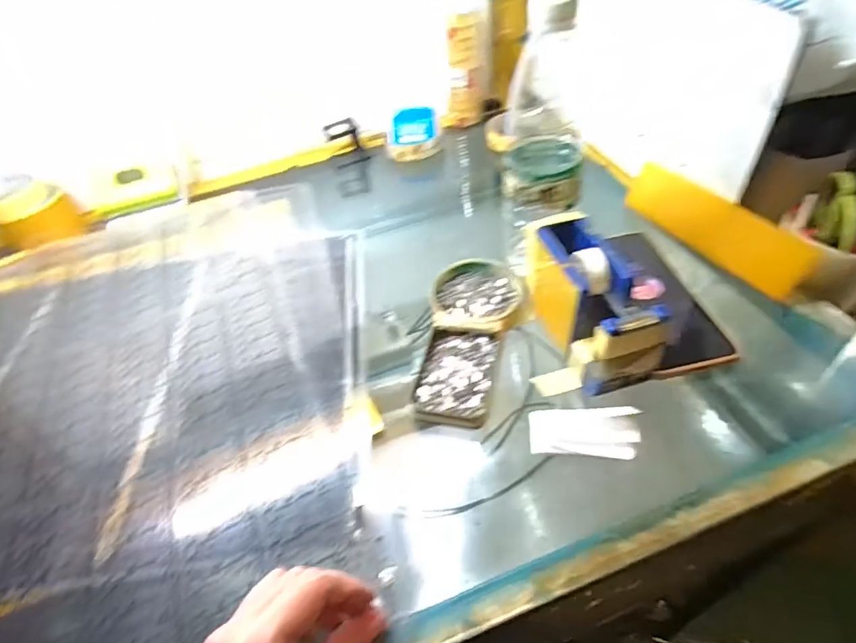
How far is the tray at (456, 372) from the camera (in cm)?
37.8
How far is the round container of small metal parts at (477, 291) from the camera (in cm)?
42.7
